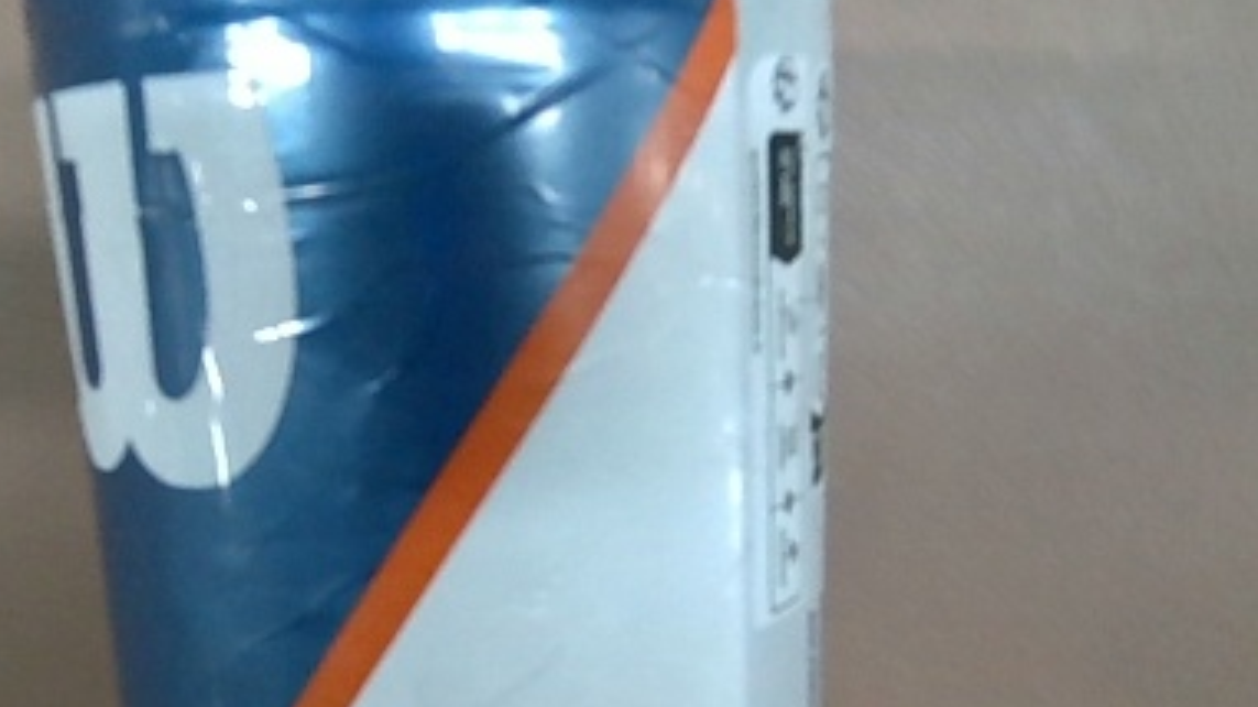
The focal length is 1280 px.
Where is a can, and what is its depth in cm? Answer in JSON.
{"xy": [430, 24], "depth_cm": 9.3}
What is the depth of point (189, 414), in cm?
10.4
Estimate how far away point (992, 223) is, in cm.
22.4
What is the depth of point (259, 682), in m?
0.11
